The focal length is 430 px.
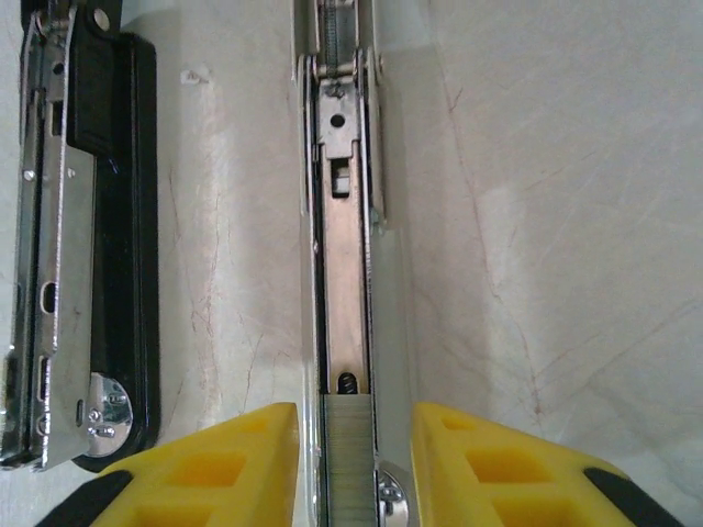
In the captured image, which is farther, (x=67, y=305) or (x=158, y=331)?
(x=158, y=331)

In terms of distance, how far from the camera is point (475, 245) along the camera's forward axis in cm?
13.3

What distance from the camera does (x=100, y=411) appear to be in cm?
14.1

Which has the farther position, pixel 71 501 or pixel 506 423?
pixel 506 423

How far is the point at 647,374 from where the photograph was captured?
12.3 cm

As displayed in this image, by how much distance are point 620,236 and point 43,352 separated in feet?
0.564

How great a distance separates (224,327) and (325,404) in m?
0.054

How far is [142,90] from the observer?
0.149 m

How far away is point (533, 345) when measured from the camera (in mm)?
129

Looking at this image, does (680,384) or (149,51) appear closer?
(680,384)

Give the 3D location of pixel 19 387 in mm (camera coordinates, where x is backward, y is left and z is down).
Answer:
(-122, 94, 35)

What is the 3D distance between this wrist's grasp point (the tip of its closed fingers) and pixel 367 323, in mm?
27

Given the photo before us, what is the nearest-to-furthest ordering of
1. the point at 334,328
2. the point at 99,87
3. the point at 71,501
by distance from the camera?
the point at 71,501 → the point at 334,328 → the point at 99,87

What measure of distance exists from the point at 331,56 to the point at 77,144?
82mm

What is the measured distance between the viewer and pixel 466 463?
0.066 meters

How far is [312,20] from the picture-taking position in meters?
0.120

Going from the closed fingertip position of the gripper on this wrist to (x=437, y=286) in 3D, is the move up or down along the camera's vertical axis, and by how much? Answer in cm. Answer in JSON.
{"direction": "up", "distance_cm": 2.9}

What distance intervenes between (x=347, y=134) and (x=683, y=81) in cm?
9.9

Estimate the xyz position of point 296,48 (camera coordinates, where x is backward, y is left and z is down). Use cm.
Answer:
(-11.9, 1.4, -6.0)

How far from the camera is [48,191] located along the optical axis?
13.1cm

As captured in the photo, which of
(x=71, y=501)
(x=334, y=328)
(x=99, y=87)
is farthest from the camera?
(x=99, y=87)

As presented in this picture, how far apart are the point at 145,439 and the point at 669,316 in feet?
0.553

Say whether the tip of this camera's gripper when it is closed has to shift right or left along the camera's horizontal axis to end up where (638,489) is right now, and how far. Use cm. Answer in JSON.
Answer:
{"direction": "right", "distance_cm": 3.9}

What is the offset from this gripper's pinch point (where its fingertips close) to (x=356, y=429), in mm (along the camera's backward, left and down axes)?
(-15, -1, 6)

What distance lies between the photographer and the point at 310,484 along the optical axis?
140 millimetres

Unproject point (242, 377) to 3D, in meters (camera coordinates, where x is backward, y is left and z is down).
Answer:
(-0.145, 0.035, 0.038)

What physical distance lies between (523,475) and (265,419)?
0.046 metres
